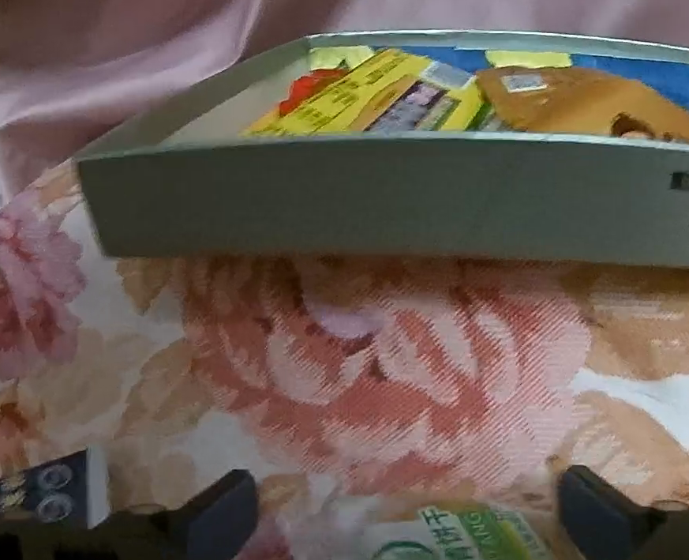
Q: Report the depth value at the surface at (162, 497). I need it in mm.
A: 168
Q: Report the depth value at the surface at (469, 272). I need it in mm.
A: 178
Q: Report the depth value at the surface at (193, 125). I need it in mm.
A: 233
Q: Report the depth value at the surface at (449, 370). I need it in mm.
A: 180
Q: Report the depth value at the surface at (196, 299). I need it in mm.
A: 214
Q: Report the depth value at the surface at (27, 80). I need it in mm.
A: 331
